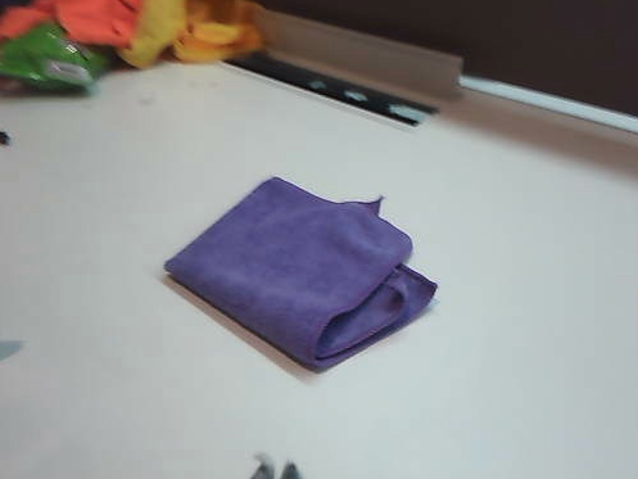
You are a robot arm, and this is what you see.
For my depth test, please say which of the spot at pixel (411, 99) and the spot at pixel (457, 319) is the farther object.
spot at pixel (411, 99)

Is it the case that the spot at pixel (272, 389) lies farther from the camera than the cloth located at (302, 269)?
no

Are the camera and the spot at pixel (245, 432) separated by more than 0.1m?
yes

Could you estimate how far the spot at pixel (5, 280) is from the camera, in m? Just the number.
0.478

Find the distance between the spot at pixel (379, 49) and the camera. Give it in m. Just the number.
0.785

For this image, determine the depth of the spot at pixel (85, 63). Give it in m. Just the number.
0.788

